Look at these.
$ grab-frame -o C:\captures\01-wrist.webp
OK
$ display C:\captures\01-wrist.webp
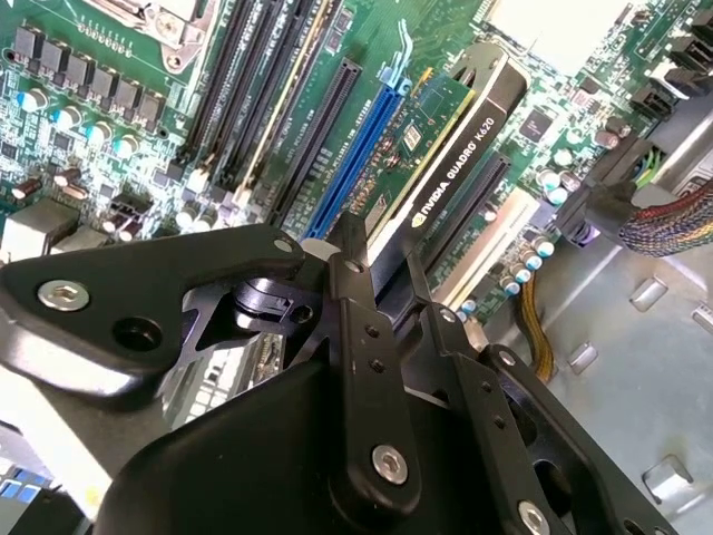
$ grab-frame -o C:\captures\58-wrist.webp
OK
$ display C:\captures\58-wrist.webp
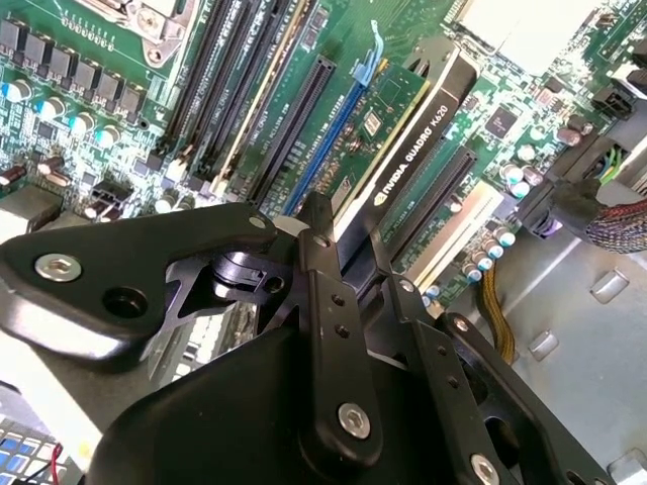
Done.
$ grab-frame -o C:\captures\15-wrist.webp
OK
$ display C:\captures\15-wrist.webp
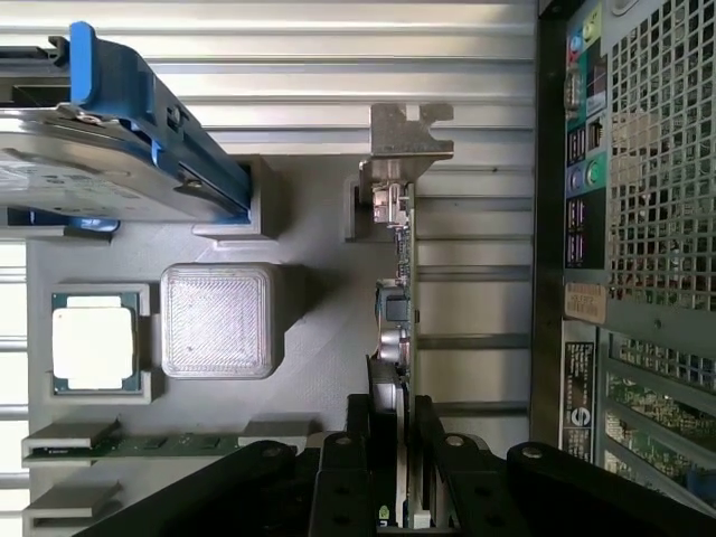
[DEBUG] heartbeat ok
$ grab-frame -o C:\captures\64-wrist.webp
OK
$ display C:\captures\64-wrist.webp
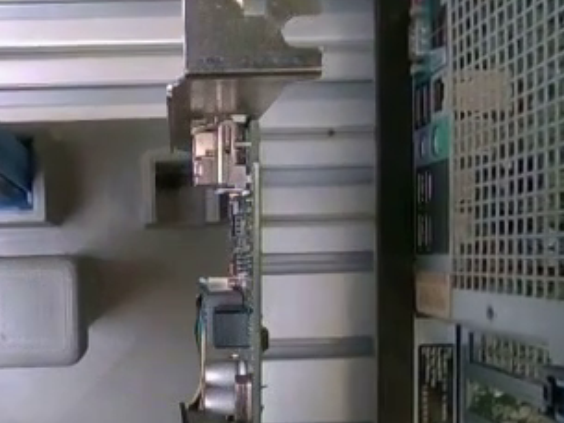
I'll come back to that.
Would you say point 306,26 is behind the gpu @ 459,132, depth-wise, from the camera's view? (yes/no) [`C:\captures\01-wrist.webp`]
yes

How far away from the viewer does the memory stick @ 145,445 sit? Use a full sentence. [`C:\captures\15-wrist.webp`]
The distance between the lens and the memory stick @ 145,445 is 9.2 in.

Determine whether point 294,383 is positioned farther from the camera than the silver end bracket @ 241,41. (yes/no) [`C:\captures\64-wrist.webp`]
yes

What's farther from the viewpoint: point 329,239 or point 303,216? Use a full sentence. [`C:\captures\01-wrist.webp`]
Of the two, point 329,239 and point 303,216, the farther is point 303,216.

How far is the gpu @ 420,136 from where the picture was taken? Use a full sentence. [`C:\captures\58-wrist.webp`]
From the lens, the gpu @ 420,136 is about 5.0 in away.

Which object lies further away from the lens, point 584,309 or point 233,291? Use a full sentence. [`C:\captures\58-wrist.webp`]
Between point 233,291 and point 584,309, the one that lies farther from the camera is point 584,309.

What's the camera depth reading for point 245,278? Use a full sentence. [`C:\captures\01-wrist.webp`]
In camera coordinates, point 245,278 has a depth of 3.8 in.

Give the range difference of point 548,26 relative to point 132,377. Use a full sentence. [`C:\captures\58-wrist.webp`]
Compared with point 132,377, point 548,26 is farther from the lens by 3.9 in.

